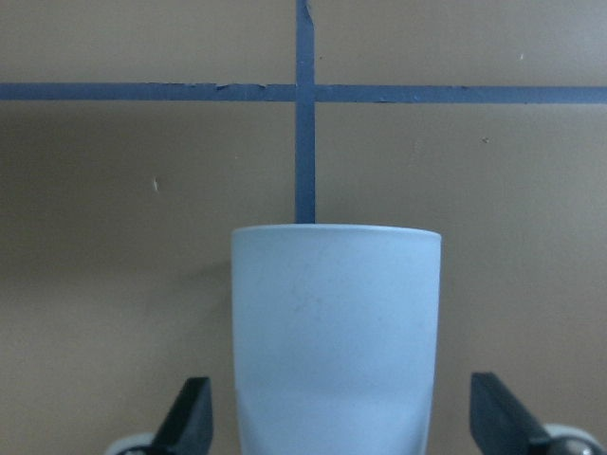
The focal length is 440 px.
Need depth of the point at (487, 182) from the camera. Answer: approximately 21.8 cm
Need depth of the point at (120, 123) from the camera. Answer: approximately 21.9 cm
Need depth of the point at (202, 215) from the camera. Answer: approximately 21.0 cm
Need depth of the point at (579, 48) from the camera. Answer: approximately 23.5 cm
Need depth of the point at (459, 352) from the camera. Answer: approximately 20.1 cm
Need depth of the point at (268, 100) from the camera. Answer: approximately 22.4 cm
